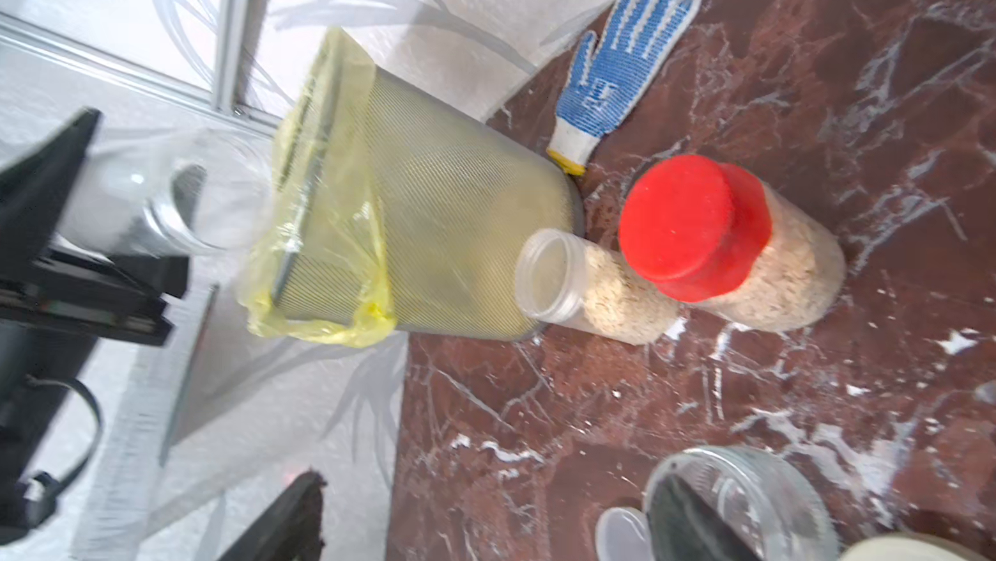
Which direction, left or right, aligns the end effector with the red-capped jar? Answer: right
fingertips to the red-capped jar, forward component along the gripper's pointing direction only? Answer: 12.0 centimeters
